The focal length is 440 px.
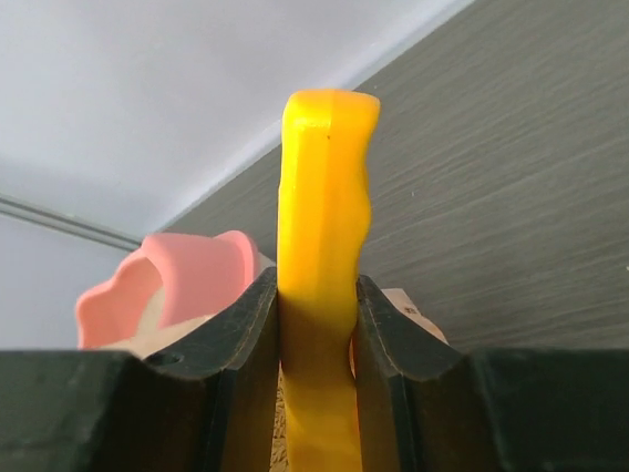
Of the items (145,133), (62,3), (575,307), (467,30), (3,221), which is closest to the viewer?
(575,307)

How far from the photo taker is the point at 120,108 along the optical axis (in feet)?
1.979

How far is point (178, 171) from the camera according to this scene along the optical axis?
2.415 feet

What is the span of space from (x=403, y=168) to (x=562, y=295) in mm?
179

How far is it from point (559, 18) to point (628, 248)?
0.186 meters

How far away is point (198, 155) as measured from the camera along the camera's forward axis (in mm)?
691

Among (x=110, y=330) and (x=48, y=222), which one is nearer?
(x=110, y=330)

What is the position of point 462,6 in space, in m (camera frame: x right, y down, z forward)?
(0.140, -0.218, 0.401)

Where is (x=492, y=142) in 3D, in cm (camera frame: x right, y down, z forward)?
(13.4, -7.1, 32.2)

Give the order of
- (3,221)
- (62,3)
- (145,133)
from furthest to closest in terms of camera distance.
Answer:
(3,221) > (145,133) > (62,3)

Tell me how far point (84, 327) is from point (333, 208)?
0.472 metres

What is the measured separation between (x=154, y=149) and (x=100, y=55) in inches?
7.07

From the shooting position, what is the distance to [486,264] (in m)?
0.293

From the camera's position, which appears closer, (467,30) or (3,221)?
(467,30)

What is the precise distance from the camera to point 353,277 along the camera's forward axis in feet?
0.362

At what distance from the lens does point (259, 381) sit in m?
0.095

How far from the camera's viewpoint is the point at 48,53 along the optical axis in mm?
524

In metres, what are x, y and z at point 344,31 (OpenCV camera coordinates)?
(0.033, -0.224, 0.470)

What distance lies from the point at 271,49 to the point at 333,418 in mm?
462

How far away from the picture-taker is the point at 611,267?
23.4cm

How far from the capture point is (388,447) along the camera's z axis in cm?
7.0

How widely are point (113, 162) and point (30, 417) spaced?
0.767m
